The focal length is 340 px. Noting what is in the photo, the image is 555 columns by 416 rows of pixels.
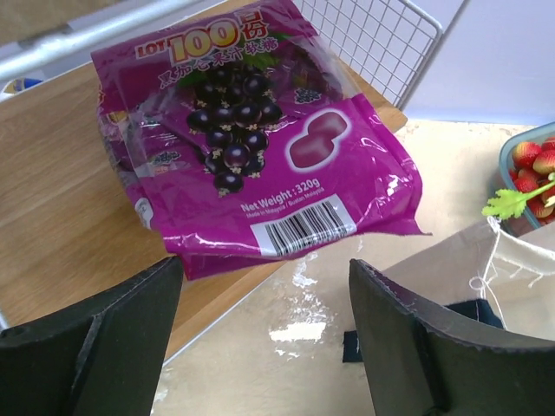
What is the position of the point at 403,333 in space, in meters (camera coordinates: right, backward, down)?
(0.031, -0.085, 0.031)

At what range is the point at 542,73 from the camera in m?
0.52

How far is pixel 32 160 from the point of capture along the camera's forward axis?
0.718ft

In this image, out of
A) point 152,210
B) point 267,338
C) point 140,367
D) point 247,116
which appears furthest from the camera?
point 267,338

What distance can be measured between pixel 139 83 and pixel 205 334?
12.61 inches

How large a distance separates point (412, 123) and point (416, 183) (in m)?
0.47

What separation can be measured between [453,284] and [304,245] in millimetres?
149

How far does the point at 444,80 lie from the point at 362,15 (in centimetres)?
34.9

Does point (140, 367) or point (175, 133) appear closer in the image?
point (140, 367)

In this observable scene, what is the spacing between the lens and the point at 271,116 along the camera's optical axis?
7.05 inches

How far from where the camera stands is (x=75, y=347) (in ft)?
0.23

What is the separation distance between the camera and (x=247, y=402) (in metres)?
0.39

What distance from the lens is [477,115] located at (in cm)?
60.6

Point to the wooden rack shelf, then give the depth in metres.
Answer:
(61, 217), 0.205 metres

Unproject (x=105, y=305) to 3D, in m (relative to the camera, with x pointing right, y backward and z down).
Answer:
(-0.048, -0.091, 0.026)

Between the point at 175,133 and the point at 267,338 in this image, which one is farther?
the point at 267,338

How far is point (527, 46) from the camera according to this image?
1.556 ft

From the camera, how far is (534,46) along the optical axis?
1.557 ft
